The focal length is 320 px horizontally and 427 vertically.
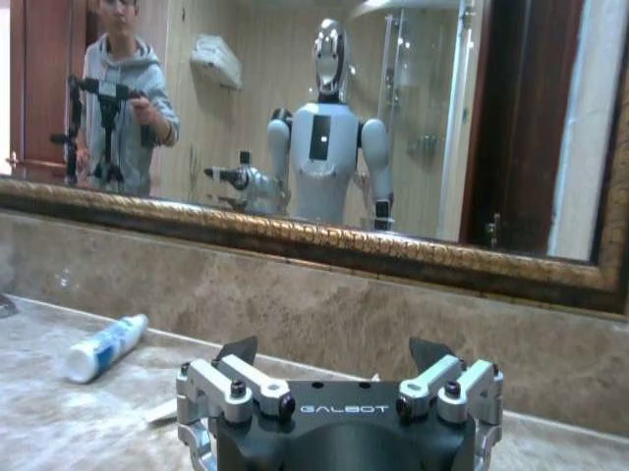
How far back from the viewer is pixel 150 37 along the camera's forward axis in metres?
2.064

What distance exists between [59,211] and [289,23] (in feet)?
8.984

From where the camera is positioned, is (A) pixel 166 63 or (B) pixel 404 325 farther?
(A) pixel 166 63

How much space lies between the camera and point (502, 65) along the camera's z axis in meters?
1.459

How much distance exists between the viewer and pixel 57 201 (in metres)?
0.587

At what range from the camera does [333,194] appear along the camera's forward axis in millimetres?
1335

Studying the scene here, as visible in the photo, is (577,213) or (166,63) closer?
(577,213)

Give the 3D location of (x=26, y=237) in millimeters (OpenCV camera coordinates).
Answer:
(-563, -6, 616)

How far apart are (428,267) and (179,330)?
16.85 inches

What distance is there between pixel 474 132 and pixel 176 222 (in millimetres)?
1384

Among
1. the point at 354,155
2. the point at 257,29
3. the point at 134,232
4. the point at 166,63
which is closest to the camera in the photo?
the point at 134,232

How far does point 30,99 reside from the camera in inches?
82.10

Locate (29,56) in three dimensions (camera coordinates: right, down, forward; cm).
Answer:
(-188.9, -91.8, 209.9)

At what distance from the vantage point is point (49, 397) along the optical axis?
0.374 meters

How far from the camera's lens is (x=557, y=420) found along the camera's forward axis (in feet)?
1.502

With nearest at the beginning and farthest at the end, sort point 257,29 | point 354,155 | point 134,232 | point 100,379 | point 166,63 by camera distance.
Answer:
point 100,379
point 134,232
point 354,155
point 166,63
point 257,29

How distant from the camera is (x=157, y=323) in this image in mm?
573

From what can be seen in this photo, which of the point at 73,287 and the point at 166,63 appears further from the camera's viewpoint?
the point at 166,63

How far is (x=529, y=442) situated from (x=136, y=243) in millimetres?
652

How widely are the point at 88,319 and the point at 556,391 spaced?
2.518ft

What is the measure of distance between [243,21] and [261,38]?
221 mm

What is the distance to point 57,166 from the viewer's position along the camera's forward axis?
2087 mm

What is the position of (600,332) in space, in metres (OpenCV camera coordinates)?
(0.392, 0.093, 0.440)
